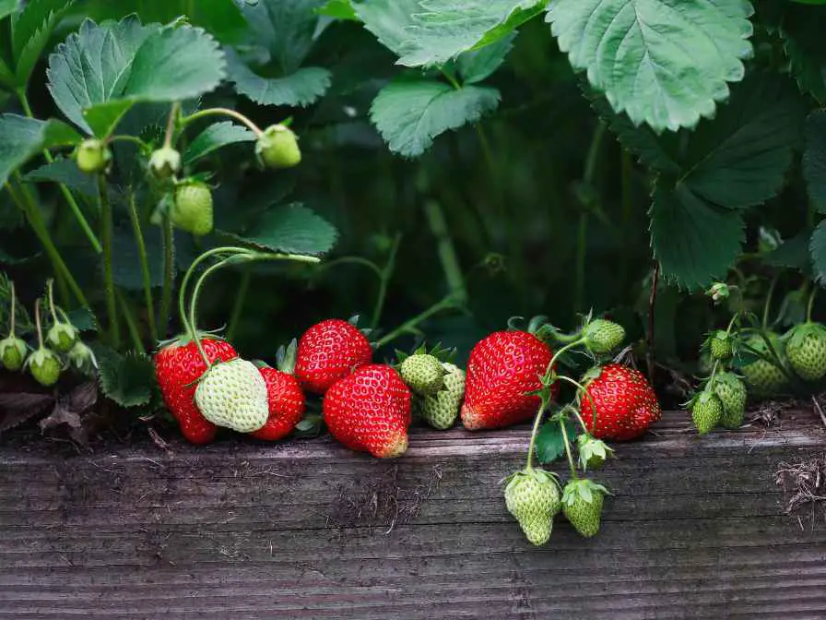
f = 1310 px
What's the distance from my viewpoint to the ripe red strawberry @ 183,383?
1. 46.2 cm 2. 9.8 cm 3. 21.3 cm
1.
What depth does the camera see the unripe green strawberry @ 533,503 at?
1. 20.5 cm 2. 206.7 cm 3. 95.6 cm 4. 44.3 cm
4.
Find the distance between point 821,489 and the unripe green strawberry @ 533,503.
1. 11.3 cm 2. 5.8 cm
1.
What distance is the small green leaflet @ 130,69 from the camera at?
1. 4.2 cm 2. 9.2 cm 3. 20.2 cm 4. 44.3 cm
4.
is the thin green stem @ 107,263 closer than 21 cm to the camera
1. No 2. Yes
1.
